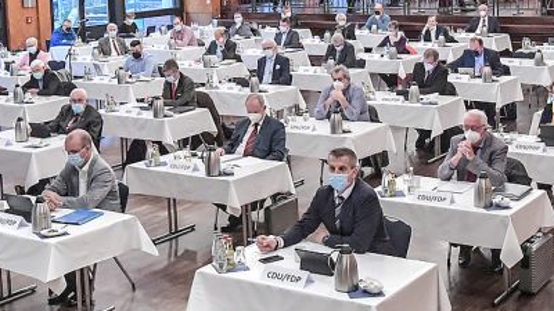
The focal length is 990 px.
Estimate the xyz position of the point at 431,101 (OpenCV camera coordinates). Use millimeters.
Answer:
(1816, -640, 11597)

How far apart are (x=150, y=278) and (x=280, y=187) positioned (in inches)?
58.1

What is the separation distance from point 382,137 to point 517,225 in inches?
134

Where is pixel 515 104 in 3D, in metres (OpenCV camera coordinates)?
(3.45, -0.75, 14.28)

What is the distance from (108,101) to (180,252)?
153 inches

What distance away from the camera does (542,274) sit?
750 cm

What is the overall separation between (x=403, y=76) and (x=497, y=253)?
7.20 meters

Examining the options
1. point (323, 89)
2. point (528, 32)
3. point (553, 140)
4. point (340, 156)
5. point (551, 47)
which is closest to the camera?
point (340, 156)

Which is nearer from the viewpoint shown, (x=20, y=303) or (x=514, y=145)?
(x=20, y=303)

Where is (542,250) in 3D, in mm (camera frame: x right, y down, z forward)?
(1978, 707, 7445)

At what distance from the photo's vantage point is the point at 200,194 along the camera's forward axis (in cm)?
844

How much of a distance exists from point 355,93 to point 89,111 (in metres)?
2.94

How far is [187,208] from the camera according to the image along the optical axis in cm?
1016

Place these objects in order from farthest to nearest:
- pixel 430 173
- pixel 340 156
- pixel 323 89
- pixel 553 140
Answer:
pixel 323 89 > pixel 430 173 > pixel 553 140 > pixel 340 156

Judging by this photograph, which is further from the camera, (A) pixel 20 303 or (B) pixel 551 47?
(B) pixel 551 47

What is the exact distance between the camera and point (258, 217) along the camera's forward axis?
338 inches

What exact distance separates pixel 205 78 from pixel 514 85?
183 inches

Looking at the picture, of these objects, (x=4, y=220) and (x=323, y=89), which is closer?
(x=4, y=220)

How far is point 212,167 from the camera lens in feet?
27.3

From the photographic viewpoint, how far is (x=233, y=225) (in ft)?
30.7

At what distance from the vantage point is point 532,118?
13.8 meters

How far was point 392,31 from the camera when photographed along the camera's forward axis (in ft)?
52.3

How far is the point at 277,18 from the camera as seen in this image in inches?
912
